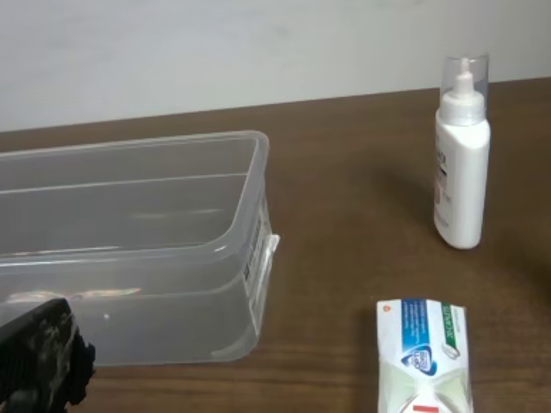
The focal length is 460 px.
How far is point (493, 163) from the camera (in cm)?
43.8
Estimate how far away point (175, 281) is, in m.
0.25
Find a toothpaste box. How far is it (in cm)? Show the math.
Position in the image: (422, 333)
Opposite edges: (379, 357), (468, 355)
Span in pixels = sqrt((468 - 379)^2 + (357 - 355)^2) = 89 px
True span: about 4.5 cm
Distance = focal length * true span / span in pixels = 460 * 4.5 / 89 = 23.3 cm
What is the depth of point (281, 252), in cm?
37.0
